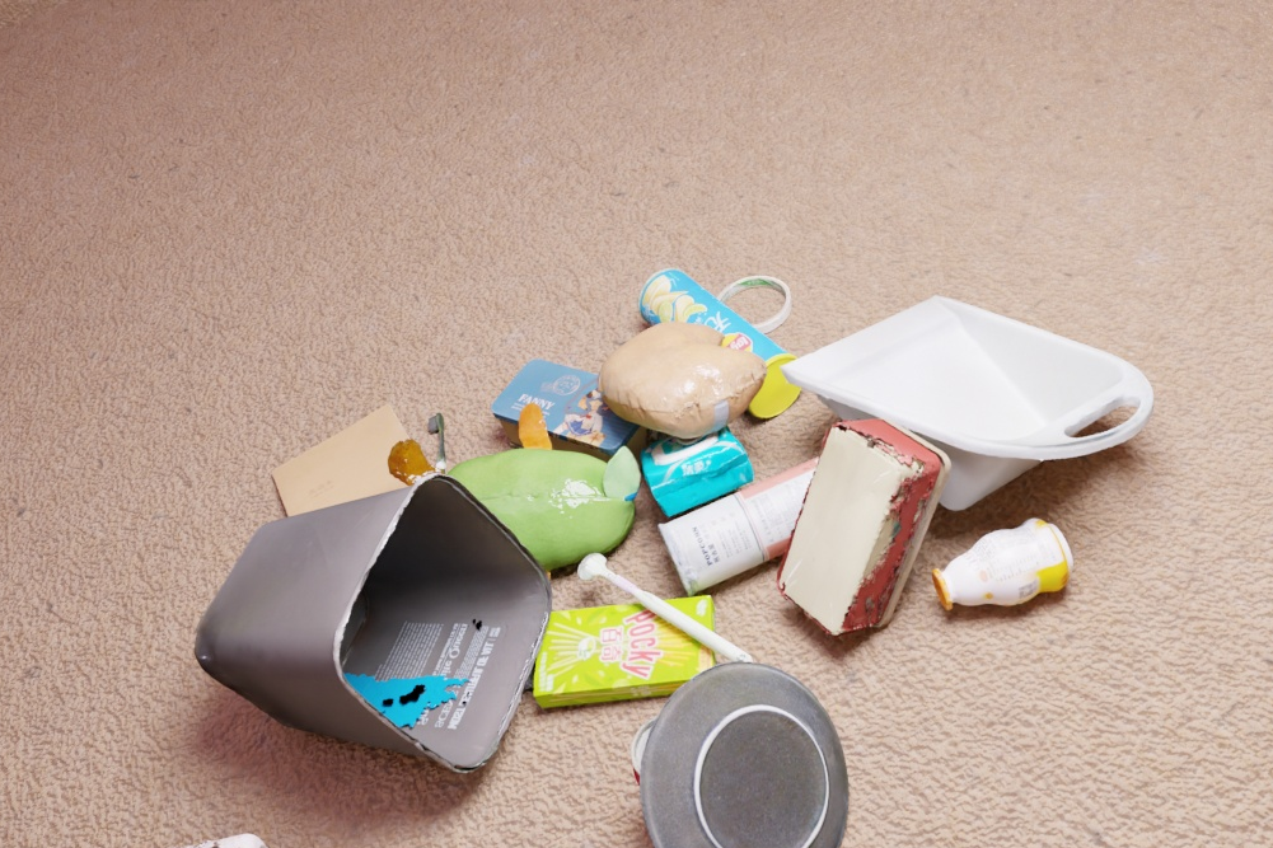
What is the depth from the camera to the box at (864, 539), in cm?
95.0
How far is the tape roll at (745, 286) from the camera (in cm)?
128.3
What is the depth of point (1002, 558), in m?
0.930
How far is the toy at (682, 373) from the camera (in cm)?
111.9
